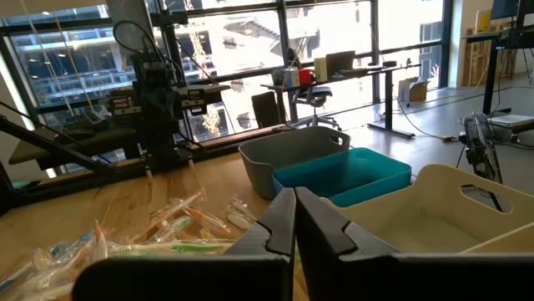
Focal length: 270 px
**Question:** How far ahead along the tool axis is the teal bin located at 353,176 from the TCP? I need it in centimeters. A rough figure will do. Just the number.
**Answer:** 35

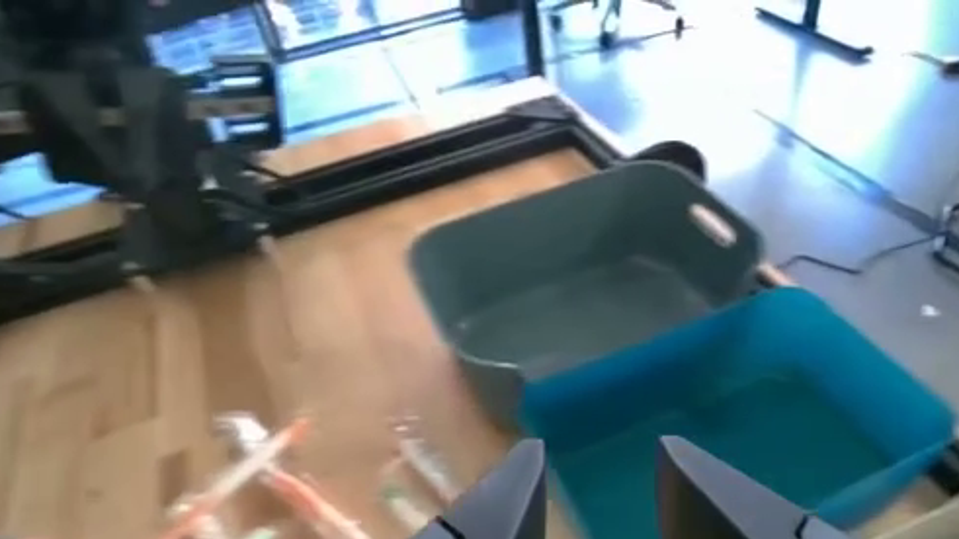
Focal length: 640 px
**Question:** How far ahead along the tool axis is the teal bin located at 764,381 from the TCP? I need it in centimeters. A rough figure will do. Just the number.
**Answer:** 27

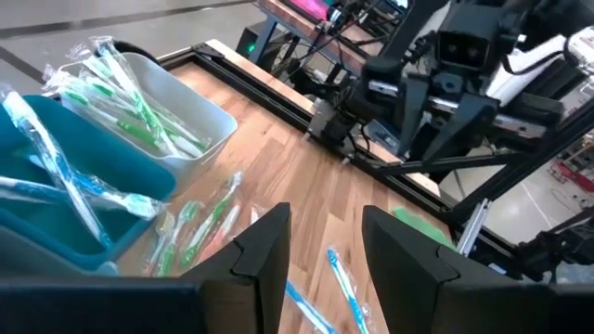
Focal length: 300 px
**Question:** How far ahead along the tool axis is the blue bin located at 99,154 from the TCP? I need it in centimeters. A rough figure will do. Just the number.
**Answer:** 24

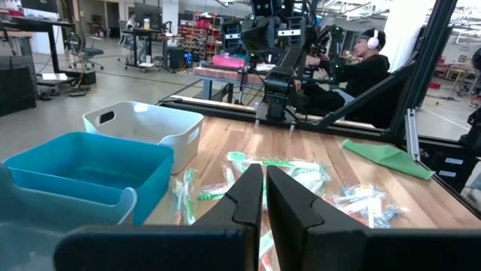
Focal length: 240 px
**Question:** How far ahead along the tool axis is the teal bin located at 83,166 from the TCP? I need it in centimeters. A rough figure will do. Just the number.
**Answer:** 29

